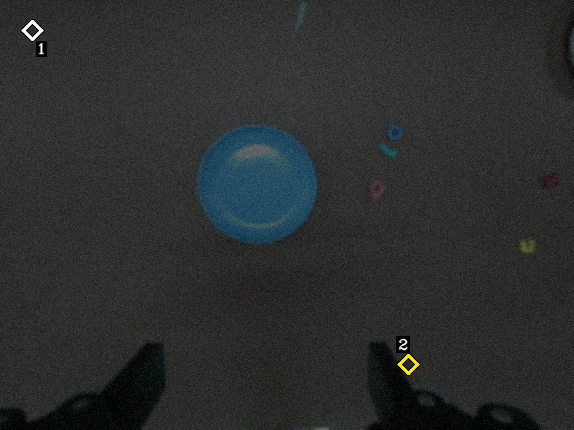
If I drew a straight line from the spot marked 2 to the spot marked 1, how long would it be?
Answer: 87.3 cm.
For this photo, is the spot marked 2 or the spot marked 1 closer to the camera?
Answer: The spot marked 1.
